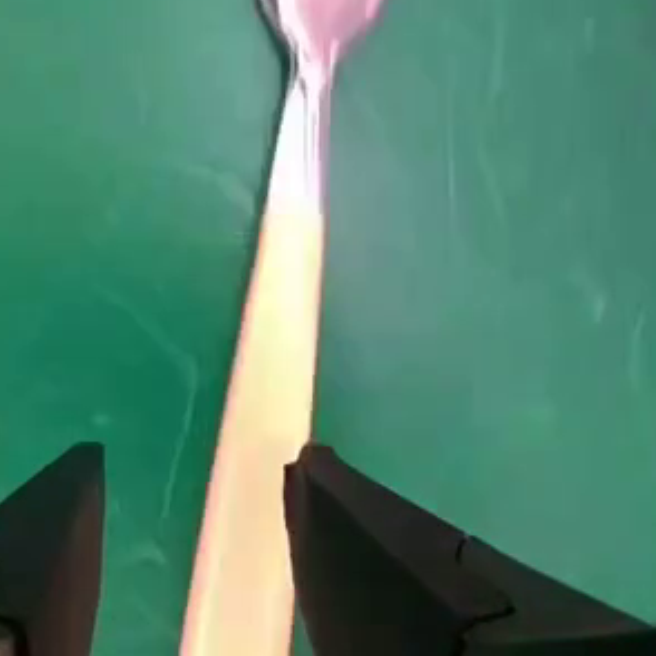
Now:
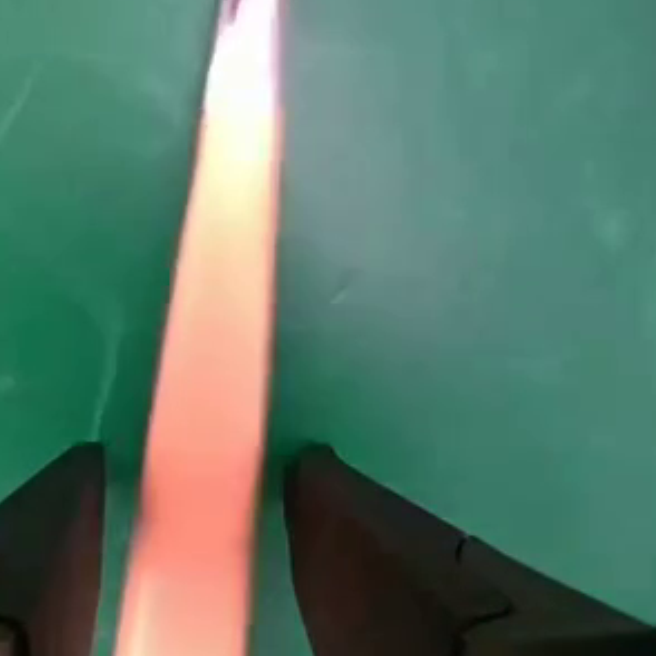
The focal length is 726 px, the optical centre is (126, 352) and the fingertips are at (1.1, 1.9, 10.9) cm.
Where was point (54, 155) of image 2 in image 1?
[150, 235]
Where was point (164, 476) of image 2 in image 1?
[227, 494]
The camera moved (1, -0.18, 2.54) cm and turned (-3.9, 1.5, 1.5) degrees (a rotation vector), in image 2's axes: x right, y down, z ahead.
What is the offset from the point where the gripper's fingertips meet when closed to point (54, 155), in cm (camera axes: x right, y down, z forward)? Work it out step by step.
In image 1: (150, 235)
Lens distortion: small
Corrected for the turn = (150, 235) rotated by (3.9, -1.5, -1.5) degrees = (127, 183)
Disparity in x = 127 - 54 = 73 px
Pixels from centre = 127 - 126 = 1 px
Depth = (focal length * move right - pixels from centre * move ahead) / disparity = (726 * 1 - 1 * 2.54) / 73 = (726 - 2.54) / 73 = 723.46 / 73 = 9.9 cm
Right of the camera = (x - centre x) * depth / focal length = (54 - 126) * 9.9 / 726 = -1.0 cm
Down from the camera = (y - centre y) * depth / focal length = (155 - 352) * 9.9 / 726 = -2.7 cm
Offset = (right, down, depth) - fingertips = (-1.0, -2.7, 9.9) - (1.1, 1.9, 10.9) = (-2.1, -4.6, -1.0) cm
Between the fingers? no
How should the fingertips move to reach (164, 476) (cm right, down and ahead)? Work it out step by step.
In image 1: (227, 494)
Lens distortion: small
Corrected for the turn = (227, 494) rotated by (3.9, -1.5, -1.5) degrees = (210, 441)
Disparity in x = 210 - 164 = 46 px
Pixels from centre = 210 - 126 = 84 px
Depth = (focal length * move right - pixels from centre * move ahead) / disparity = (726 * 1 - 84 * 2.54) / 46 = (726 - 213.36) / 46 = 512.64 / 46 = 11.1 cm
Right of the camera = (x - centre x) * depth / focal length = (164 - 126) * 11.1 / 726 = 0.6 cm
Down from the camera = (y - centre y) * depth / focal length = (476 - 352) * 11.1 / 726 = 1.9 cm
Offset = (right, down, depth) - fingertips = (0.6, 1.9, 11.1) - (1.1, 1.9, 10.9) = (-0.5, 0.0, 0.2) cm
Between the fingers? yes
